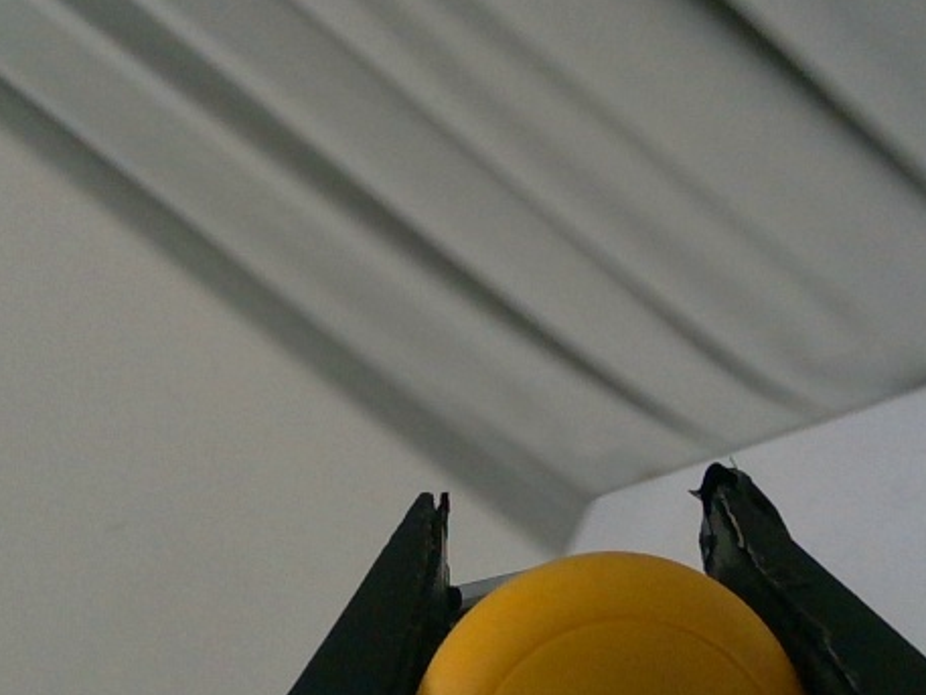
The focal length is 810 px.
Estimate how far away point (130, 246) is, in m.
0.855
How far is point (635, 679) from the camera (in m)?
0.068
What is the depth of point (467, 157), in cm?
59.0
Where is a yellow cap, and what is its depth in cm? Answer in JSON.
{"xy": [610, 677], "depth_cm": 6.8}
